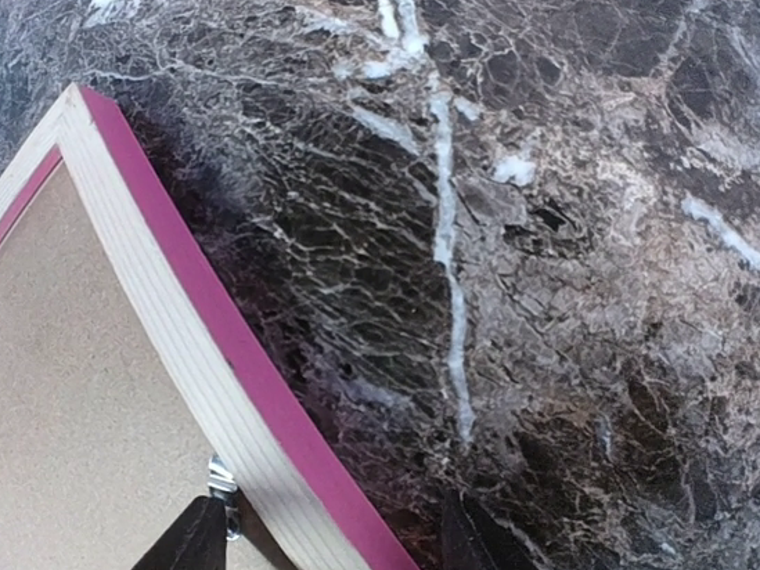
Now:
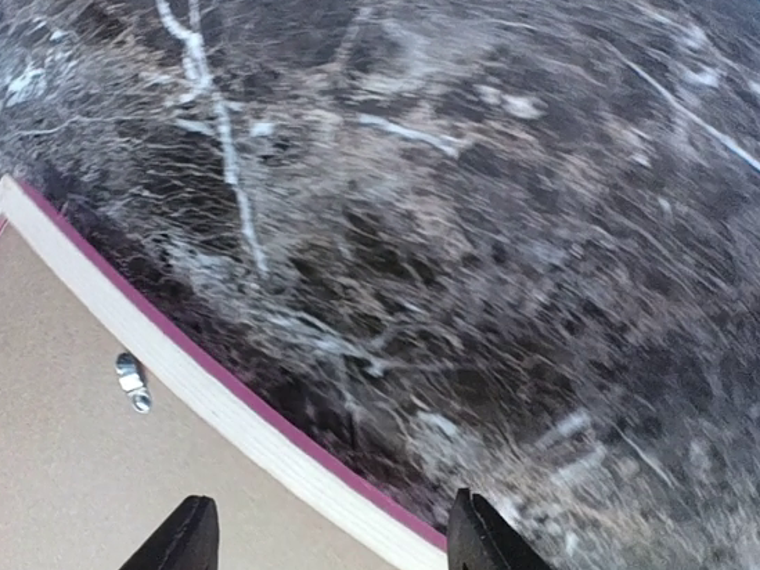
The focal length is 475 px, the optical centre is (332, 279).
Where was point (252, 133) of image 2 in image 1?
[496, 173]
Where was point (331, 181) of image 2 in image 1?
[621, 314]
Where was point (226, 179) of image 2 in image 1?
[436, 252]
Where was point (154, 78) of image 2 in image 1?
[319, 20]
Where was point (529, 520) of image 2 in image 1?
out of view
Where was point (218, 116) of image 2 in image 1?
[433, 121]
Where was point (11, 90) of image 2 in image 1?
[94, 5]
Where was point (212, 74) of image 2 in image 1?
[428, 35]
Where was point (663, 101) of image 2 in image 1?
out of view
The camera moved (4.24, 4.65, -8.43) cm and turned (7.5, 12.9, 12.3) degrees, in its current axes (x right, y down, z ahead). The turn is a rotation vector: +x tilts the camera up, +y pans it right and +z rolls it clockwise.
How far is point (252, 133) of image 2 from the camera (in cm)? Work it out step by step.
Same point in image 1: (496, 173)
Lens distortion: too large to triangulate
Estimated depth ≈ 19.1 cm
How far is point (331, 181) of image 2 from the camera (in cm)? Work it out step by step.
Same point in image 1: (621, 314)
Lens distortion: too large to triangulate
Estimated depth ≈ 18.3 cm
